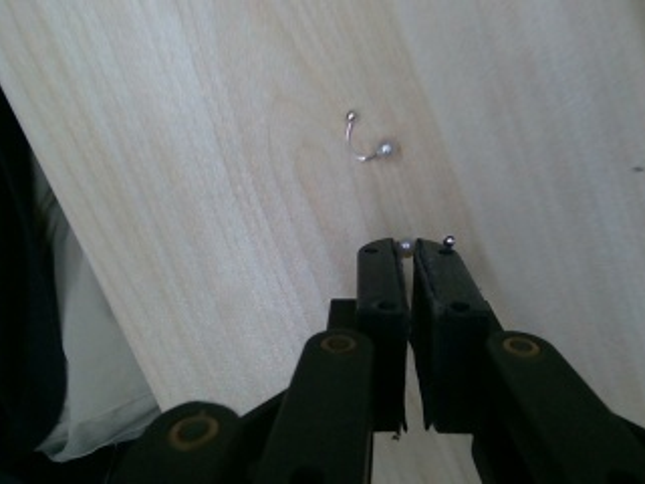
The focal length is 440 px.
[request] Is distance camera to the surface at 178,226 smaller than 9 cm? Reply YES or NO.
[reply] NO.
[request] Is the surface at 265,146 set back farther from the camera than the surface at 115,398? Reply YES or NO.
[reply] NO.
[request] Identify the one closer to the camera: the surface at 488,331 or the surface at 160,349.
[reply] The surface at 488,331.
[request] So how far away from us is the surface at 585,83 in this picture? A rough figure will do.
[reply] 11 cm.
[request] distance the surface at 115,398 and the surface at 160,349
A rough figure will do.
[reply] 12 cm.
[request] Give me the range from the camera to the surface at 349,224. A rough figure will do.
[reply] 12 cm.
